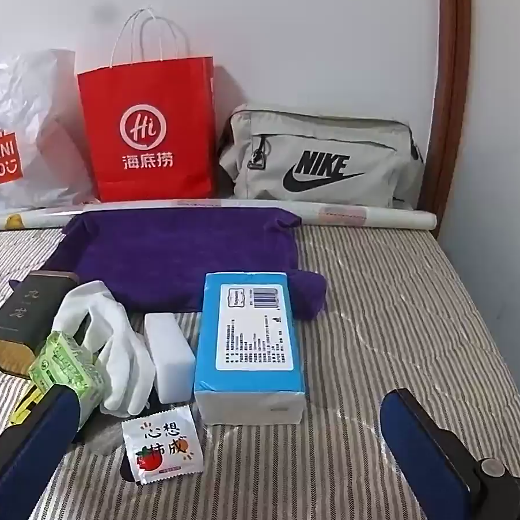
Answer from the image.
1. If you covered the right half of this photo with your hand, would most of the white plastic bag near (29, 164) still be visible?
yes
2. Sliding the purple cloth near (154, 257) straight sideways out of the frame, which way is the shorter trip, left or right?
left
